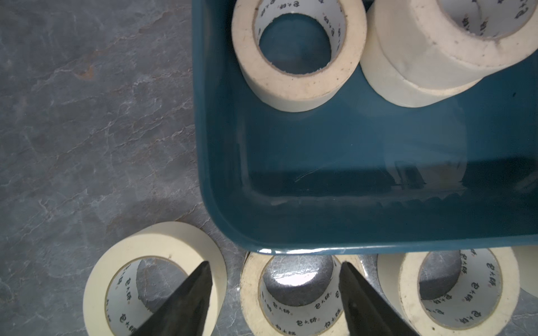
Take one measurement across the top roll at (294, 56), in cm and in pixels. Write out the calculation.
Actual span ≈ 10.5 cm
Edge pixels: (236, 56), (360, 56)
Span in the image = 360 - 236 = 124 px
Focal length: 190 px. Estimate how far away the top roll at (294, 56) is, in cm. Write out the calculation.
Depth = focal length · actual span / span in the image = 190 · 10.5 / 124 = 16.1 cm
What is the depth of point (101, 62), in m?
0.197
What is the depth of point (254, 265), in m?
0.164
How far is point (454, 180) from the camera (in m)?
0.201
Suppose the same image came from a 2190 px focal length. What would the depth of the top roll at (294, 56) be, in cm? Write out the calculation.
Depth = focal length · actual span / span in the image = 2190 · 10.5 / 124 = 185.4 cm
